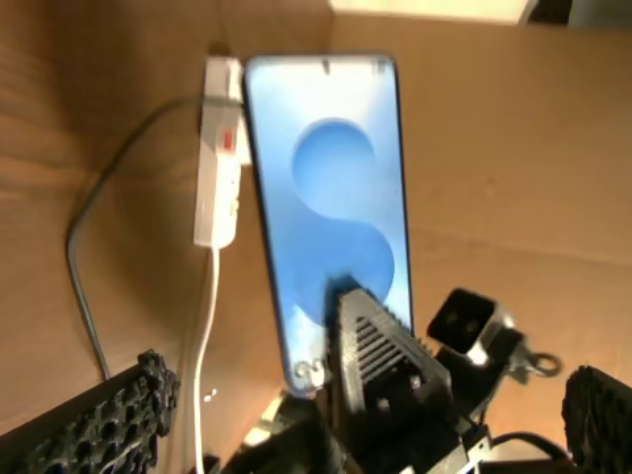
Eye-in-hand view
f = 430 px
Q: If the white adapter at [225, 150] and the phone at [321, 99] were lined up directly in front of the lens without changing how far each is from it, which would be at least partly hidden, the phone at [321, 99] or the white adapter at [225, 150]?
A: the white adapter
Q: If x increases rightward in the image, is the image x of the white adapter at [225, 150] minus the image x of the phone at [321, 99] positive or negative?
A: negative
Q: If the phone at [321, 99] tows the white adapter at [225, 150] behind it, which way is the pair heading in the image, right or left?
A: right
